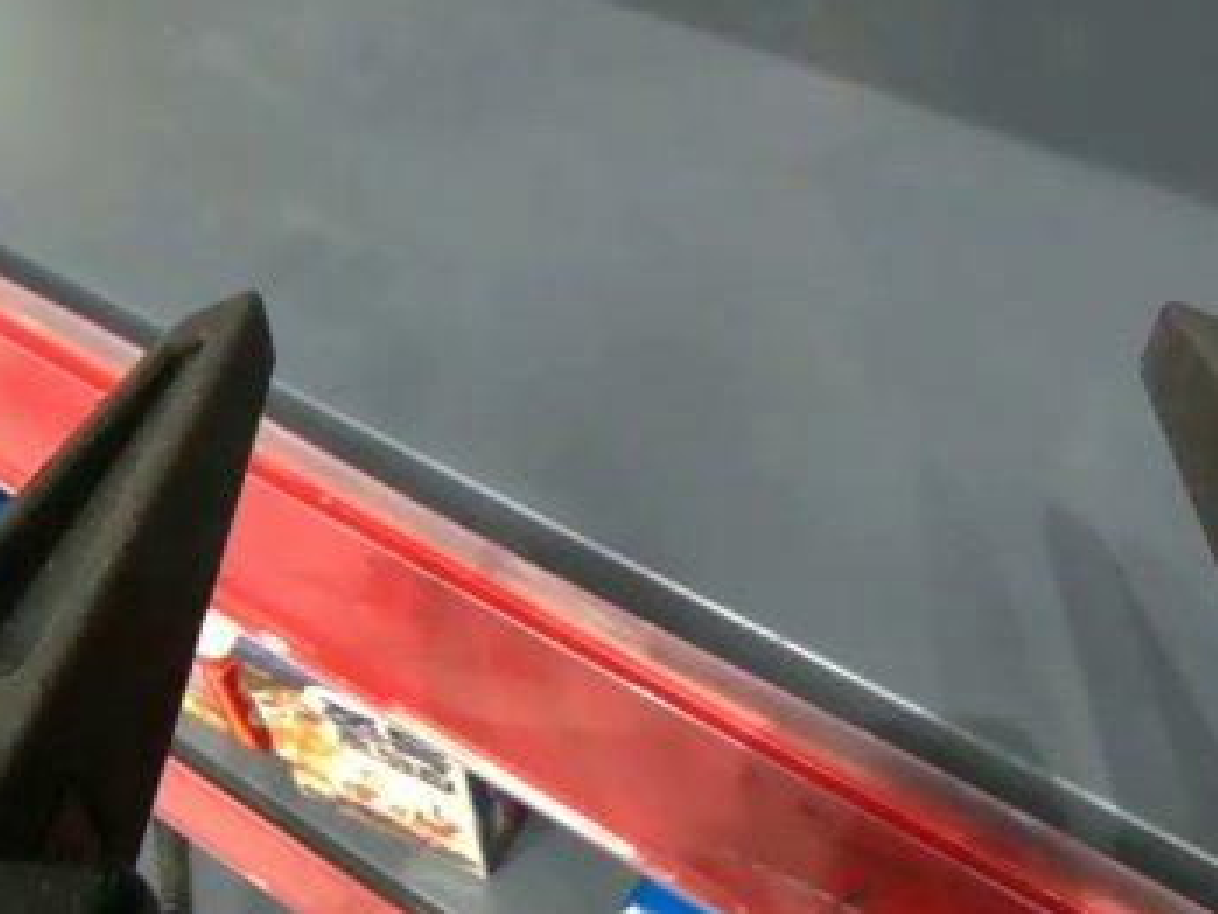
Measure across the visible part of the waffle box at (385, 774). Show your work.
Real size: about 13.3 cm
Endpoints: (245, 697), (506, 840)
Size in pixels = sqrt((506 - 245)^2 + (840 - 697)^2) = 298 px
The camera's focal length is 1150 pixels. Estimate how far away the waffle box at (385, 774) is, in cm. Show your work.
Depth = focal length * real size / size in pixels = 1150 * 13.3 / 298 = 51.3 cm
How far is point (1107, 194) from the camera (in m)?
0.264
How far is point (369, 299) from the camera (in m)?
0.234
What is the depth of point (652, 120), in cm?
26.9
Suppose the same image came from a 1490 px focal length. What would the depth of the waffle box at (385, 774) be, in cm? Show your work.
Depth = focal length * real size / size in pixels = 1490 * 13.3 / 298 = 66.5 cm
